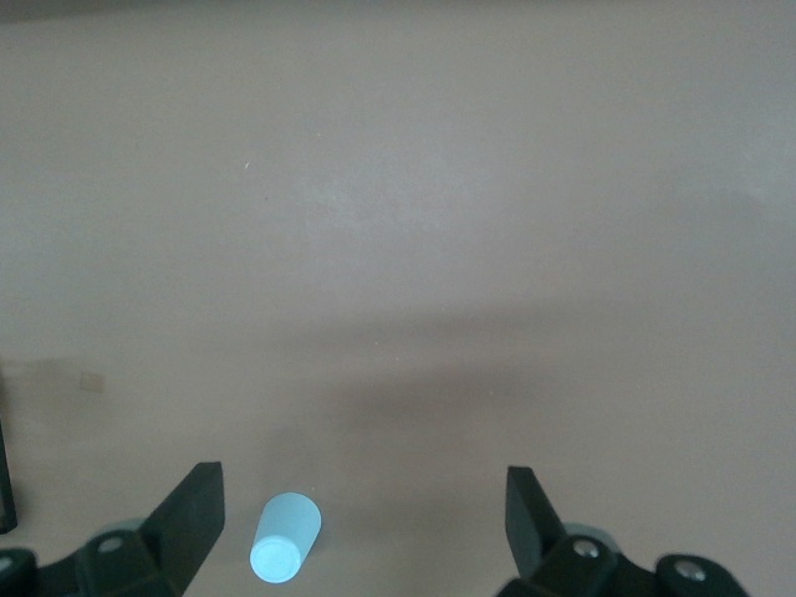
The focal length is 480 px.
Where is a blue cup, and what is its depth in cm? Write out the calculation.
Position in the image: (289, 527)
Edges: (259, 525), (309, 550)
Size in the image = √((309 - 259)² + (550 - 525)²) = 56 px
Real size ≈ 6.4 cm
Depth = focal length · real size / size in the image = 480 · 6.4 / 56 = 54.9 cm
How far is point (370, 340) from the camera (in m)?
0.58
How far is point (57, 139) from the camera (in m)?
0.56
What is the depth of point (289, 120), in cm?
55.8
